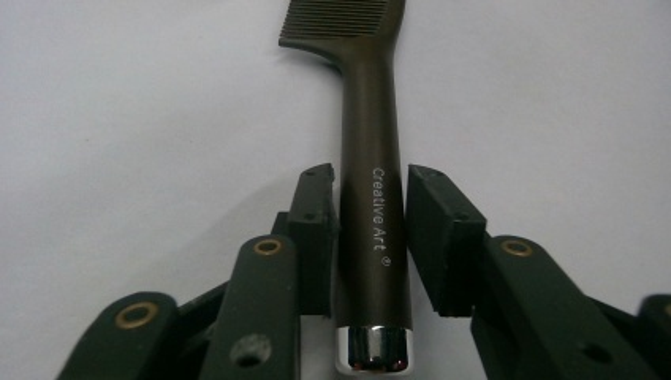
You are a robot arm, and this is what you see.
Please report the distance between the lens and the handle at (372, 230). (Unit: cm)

8 cm

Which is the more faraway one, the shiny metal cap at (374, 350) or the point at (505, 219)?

The point at (505, 219)

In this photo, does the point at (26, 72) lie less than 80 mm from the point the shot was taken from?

No

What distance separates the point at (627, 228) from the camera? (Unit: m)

0.13 m

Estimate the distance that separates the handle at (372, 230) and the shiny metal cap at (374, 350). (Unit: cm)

3 cm

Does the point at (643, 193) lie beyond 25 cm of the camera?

No

